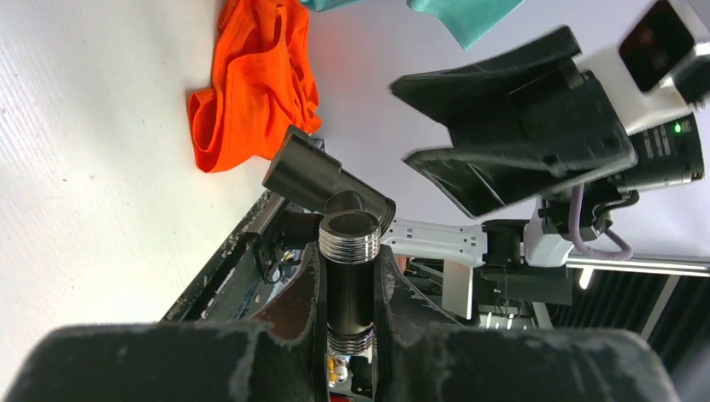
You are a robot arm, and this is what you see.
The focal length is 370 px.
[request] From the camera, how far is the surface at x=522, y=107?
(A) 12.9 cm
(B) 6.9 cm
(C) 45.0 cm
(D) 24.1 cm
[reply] (D) 24.1 cm
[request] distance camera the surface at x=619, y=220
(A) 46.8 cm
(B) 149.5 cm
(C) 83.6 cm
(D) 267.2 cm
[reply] (C) 83.6 cm
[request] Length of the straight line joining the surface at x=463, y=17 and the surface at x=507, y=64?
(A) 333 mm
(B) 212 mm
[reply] (A) 333 mm
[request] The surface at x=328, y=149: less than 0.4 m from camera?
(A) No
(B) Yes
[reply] (A) No
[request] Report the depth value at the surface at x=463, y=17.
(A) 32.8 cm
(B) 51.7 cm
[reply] (B) 51.7 cm
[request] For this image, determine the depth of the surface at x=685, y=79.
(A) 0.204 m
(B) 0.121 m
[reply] (A) 0.204 m
